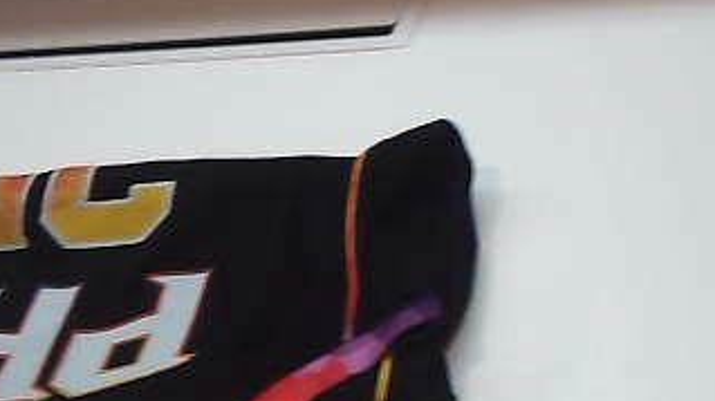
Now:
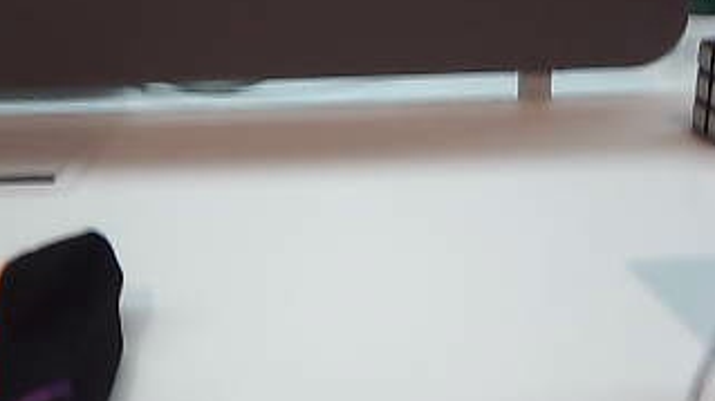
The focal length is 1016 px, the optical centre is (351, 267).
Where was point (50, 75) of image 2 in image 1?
out of view
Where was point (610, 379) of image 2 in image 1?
out of view
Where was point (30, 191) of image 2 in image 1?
[370, 45]
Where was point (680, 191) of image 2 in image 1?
out of view
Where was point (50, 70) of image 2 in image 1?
out of view
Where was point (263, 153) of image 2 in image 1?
out of view
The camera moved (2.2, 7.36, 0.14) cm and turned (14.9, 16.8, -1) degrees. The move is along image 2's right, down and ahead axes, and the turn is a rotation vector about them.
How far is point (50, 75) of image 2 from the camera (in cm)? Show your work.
In image 1: out of view, so can't triangulate
Depth ≈ 74.0 cm
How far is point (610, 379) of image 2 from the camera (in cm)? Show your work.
In image 1: out of view, so can't triangulate
Depth ≈ 42.1 cm
